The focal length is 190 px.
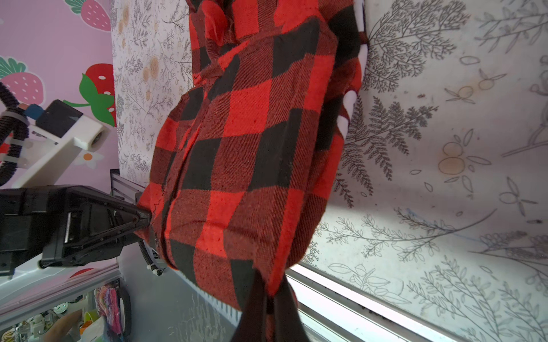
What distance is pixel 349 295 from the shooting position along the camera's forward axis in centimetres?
17.4

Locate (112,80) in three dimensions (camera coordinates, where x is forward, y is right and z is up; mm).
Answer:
(562, -464, 236)

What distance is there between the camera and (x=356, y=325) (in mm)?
172

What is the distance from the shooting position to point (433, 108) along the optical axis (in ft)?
0.426

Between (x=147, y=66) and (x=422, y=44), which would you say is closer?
(x=422, y=44)

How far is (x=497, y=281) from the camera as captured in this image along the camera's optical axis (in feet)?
0.388

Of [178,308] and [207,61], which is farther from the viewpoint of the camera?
[178,308]

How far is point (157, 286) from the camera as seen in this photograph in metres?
0.427

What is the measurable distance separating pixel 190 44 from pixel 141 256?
468 millimetres

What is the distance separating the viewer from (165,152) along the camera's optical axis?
22.3 centimetres

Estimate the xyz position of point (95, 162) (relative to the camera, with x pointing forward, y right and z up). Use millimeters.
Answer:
(549, -503, 11)

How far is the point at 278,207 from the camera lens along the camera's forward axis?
0.275 feet

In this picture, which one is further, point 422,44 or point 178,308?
point 178,308

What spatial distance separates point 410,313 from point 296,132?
0.163m

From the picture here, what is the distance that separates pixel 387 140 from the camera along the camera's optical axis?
148mm

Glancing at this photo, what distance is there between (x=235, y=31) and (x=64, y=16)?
57.7 centimetres

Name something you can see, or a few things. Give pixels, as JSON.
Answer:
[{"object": "hem", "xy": [237, 236]}]

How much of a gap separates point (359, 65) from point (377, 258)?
0.464 ft
